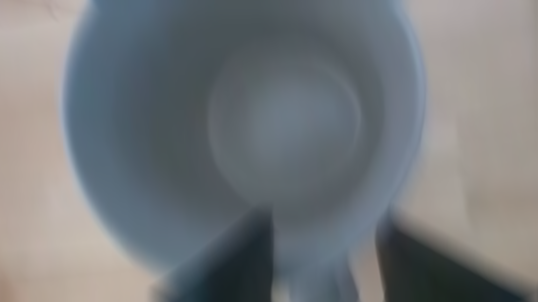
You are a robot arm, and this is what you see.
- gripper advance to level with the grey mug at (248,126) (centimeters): 6
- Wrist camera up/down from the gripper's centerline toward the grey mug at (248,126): up
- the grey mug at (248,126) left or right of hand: left
